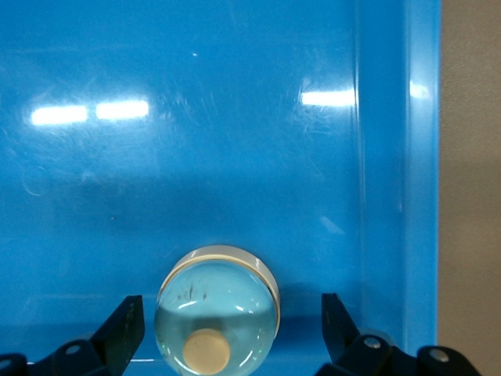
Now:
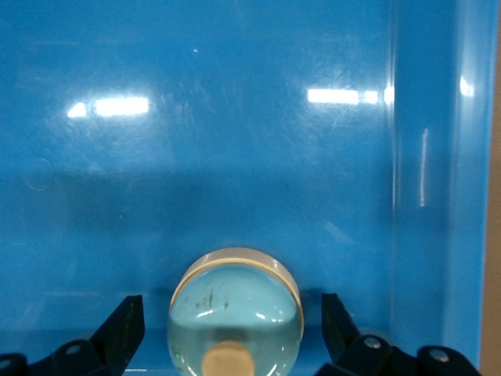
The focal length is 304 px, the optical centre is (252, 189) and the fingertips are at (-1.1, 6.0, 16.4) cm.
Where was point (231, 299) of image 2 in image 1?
[209, 291]
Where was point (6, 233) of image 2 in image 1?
[7, 235]
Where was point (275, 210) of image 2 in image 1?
[254, 210]
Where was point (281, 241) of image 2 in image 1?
[260, 239]
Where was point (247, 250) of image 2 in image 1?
[228, 247]
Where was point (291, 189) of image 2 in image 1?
[268, 191]
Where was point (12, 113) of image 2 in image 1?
[10, 123]
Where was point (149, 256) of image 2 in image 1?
[139, 255]
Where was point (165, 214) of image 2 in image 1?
[153, 215]
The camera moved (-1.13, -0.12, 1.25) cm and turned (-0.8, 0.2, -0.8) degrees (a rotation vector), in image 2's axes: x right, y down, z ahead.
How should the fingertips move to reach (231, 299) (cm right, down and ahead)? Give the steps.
Match in image 1: (209, 291)
Lens distortion: small
With the camera's turn undone = (209, 291) rotated by (0.8, -0.2, 0.8) degrees = (207, 286)
Shift in x = 207 − 231 = -24 px
Pixels from centre = 207 − 252 = -45 px
Depth = (focal length × move right − pixels from centre × move ahead) / shift = (304 × (-1.13) − (-45) × 1.25) / (-24) = (-343.52 − (-56.25)) / (-24) = -287.27 / (-24) = 12.0 cm
Right of the camera = (x − centre x) × depth / focal length = (231 − 252) × 12.0 / 304 = -0.8 cm
Down from the camera = (y − centre y) × depth / focal length = (299 − 189) × 12.0 / 304 = 4.3 cm
Offset = (right, down, depth) − fingertips = (-0.8, 4.3, 12.0) − (-1.1, 6.0, 16.4) = (0.3, -1.7, -4.4) cm
Would closing now pinch that exact spot? no
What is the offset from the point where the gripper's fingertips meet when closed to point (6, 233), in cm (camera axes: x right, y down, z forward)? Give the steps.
Match in image 1: (7, 235)
Lens distortion: small
With the camera's turn undone = (7, 235) rotated by (0.8, -0.2, 0.8) degrees = (5, 227)
Shift in y = 227 − 233 = -6 px, too small to triangulate
Estimated depth ≈ 15.5 cm
Right of the camera ≈ -12.7 cm
Down from the camera ≈ 2.3 cm
Offset = (right, down, depth) − fingertips = (-12.7, 2.3, 15.5) − (-1.1, 6.0, 16.4) = (-11.6, -3.7, -0.9) cm
Would closing now pinch that exact spot? no
